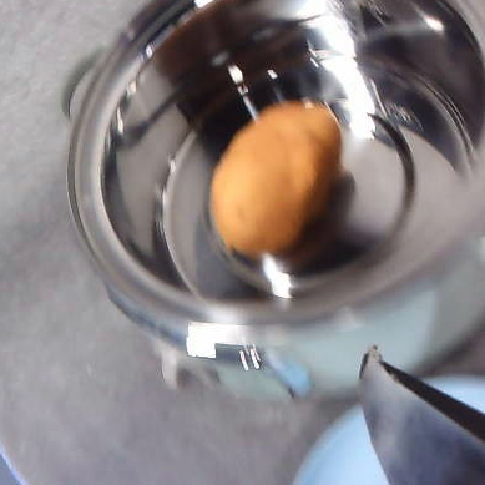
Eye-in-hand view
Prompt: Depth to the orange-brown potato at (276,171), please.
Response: approximately 12.2 inches

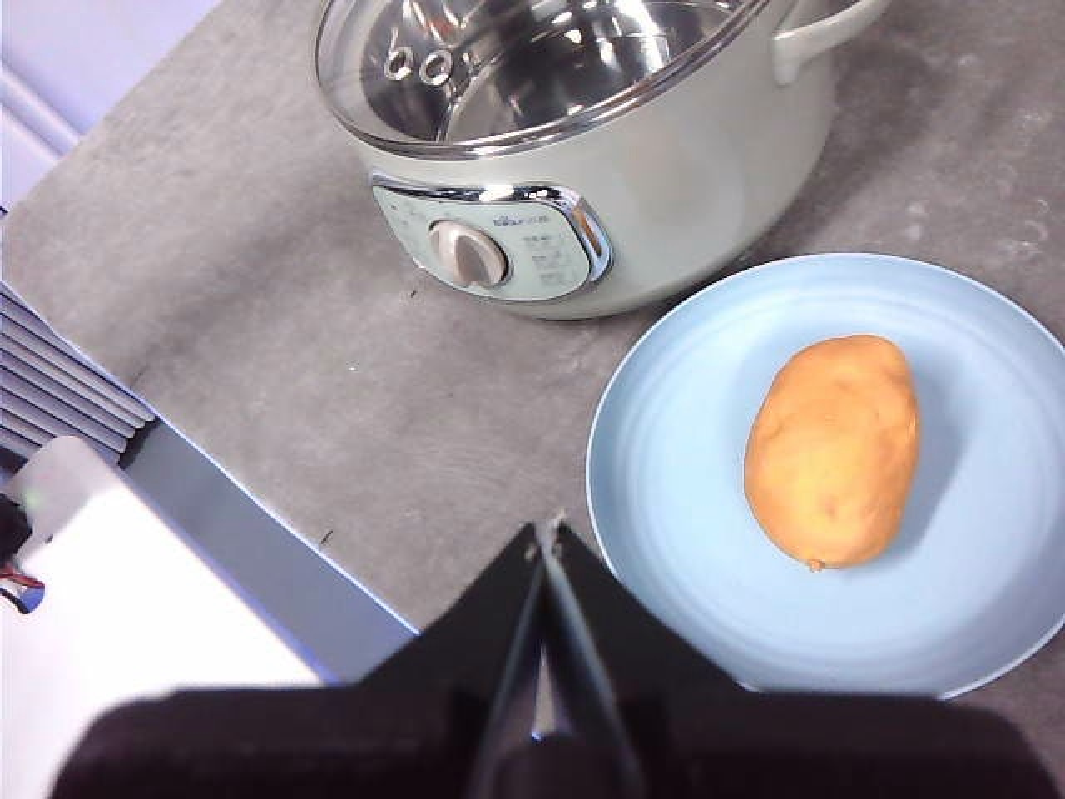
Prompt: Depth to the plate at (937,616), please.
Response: approximately 11.2 inches

